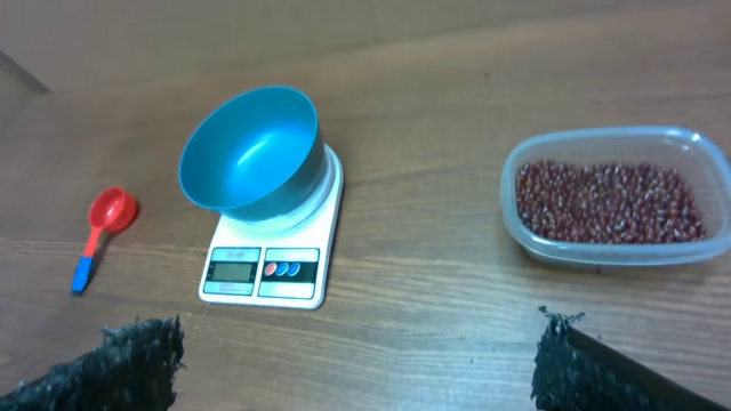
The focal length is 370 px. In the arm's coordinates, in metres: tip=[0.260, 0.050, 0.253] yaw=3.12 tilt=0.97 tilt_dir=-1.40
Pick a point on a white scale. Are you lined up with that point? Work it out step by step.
White scale: at (267, 260)
Going straight down, the gripper lands at: (446, 392)
Offset right in the image ≈ -0.181 m
Offset up in the image ≈ 0.131 m
Image right, in the arm's axes = (cos(yaw), sin(yaw)) = (cos(3.12), sin(3.12)) = (-1.000, 0.022)
Image up, in the arm's axes = (-sin(yaw), cos(yaw)) = (-0.022, -1.000)
Move = offset right × image right + offset up × image up = -0.181 × (-1.000, 0.022) + 0.131 × (-0.022, -1.000) = (0.178, -0.135) m
Goal = tip + move = (0.260, 0.050) + (0.178, -0.135) = (0.438, -0.085) m
Distance to move = √(0.178² + (-0.135)²) = 0.223 m
Lined up (within 0.02 m)? 0.223 ≥ 0.02, so no
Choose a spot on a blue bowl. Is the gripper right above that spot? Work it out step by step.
Blue bowl: at (252, 159)
Going straight down, the gripper lands at: (446, 392)
Offset right in the image ≈ -0.214 m
Offset up in the image ≈ 0.265 m
Image right, in the arm's axes = (cos(yaw), sin(yaw)) = (cos(3.12), sin(3.12)) = (-1.000, 0.022)
Image up, in the arm's axes = (-sin(yaw), cos(yaw)) = (-0.022, -1.000)
Move = offset right × image right + offset up × image up = -0.214 × (-1.000, 0.022) + 0.265 × (-0.022, -1.000) = (0.208, -0.270) m
Goal = tip + move = (0.260, 0.050) + (0.208, -0.270) = (0.468, -0.220) m
Distance to move = √(0.208² + (-0.270)²) = 0.341 m
Lined up (within 0.02 m)? 0.341 ≥ 0.02, so no
